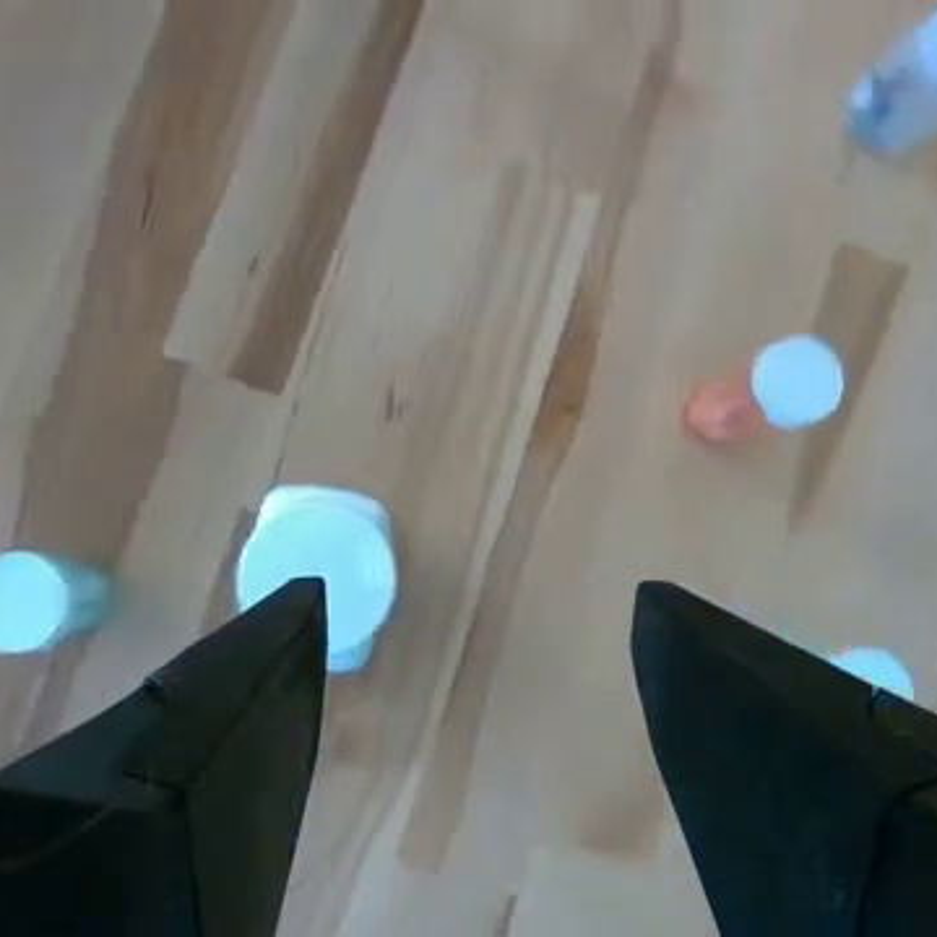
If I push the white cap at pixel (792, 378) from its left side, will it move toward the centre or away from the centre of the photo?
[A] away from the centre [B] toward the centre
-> [A]
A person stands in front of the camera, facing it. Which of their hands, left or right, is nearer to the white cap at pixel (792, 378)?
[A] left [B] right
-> [A]
